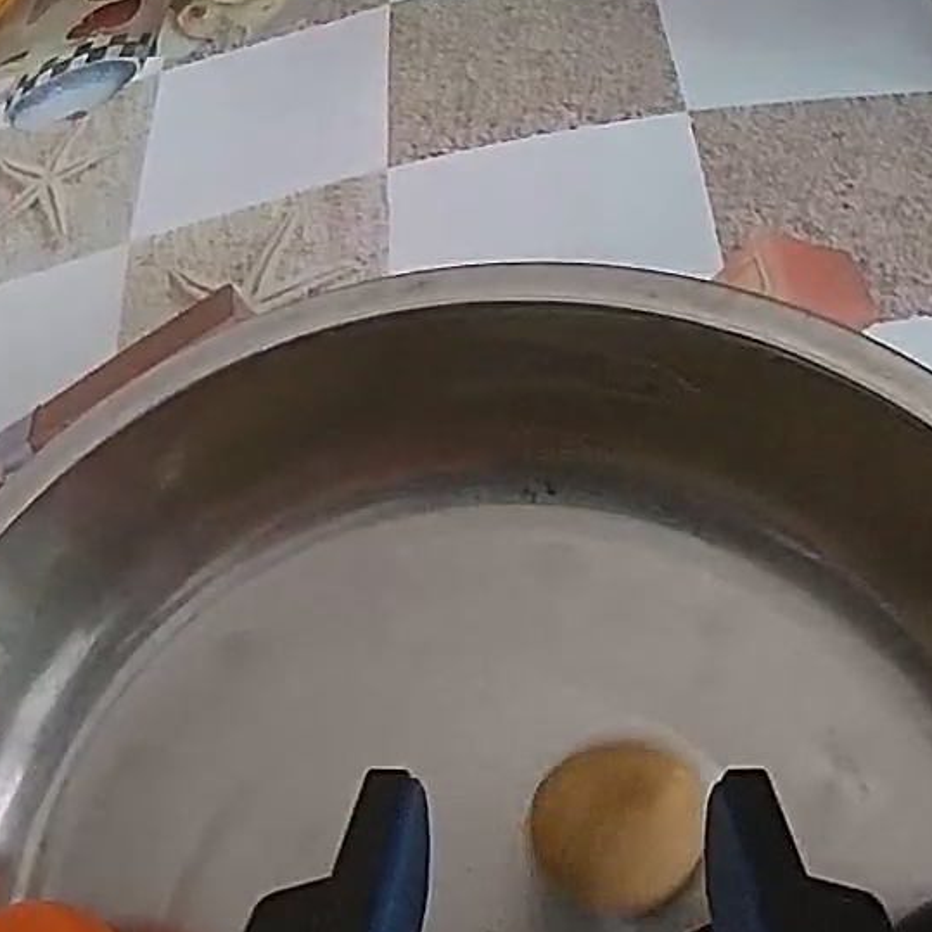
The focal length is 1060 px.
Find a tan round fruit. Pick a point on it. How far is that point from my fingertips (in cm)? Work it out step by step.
Where the fingertips would meet: at (566, 822), depth ~ 12.9 cm
Tan round fruit: at (614, 827), depth ~ 15.7 cm
Ahead = object depth - fingertip depth = 15.7 - 12.9 = 2.8 cm
Right of the fingertips ~ 0.8 cm
Down from the fingertips ~ 0.9 cm
Straight-line distance = sqrt(ahead**2 + right**2 + down**2) = sqrt(2.8**2 + 0.8**2 + 0.9**2) = 3.0 cm
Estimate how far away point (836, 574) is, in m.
0.164
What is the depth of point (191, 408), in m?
0.172
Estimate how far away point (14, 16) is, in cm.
30.0
